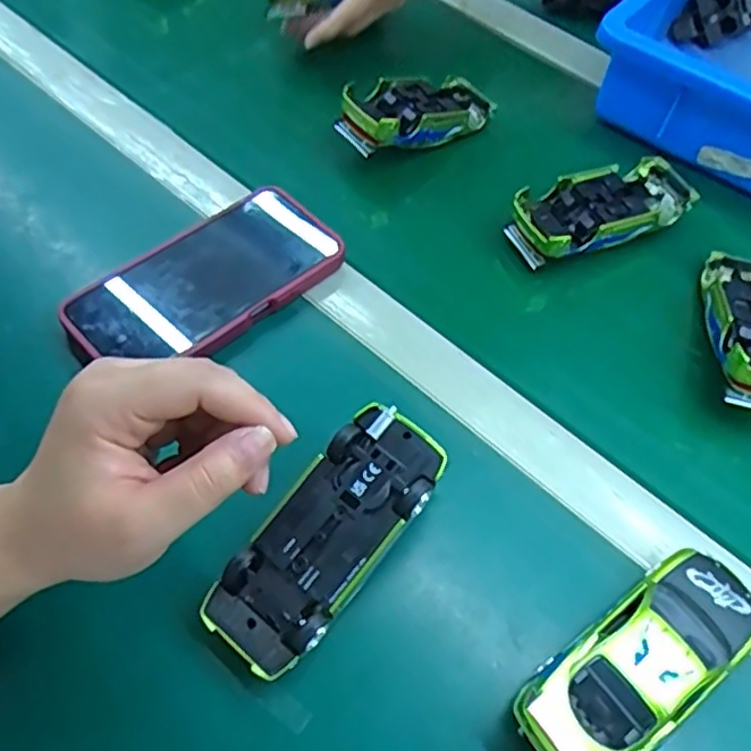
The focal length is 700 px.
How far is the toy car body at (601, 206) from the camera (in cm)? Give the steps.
Edge pixels: (505, 236), (686, 180)
True size across the view ~ 13.3 cm
Size in the image = sqrt((686 - 505)**2 + (236 - 180)**2) = 189 px
Distance = focal length * true size / size in the image = 700 * 13.3 / 189 = 49.3 cm
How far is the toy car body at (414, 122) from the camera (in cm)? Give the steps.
Edge pixels: (333, 127), (491, 102)
True size across the view ~ 12.2 cm
Size in the image = sqrt((491 - 333)**2 + (127 - 102)**2) = 160 px
Distance = focal length * true size / size in the image = 700 * 12.2 / 160 = 53.4 cm
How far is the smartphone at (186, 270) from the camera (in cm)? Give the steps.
Edge pixels: (78, 360), (323, 223)
True size across the view ~ 17.4 cm
Size in the image = sqrt((323 - 78)**2 + (360 - 223)**2) = 281 px
Distance = focal length * true size / size in the image = 700 * 17.4 / 281 = 43.3 cm
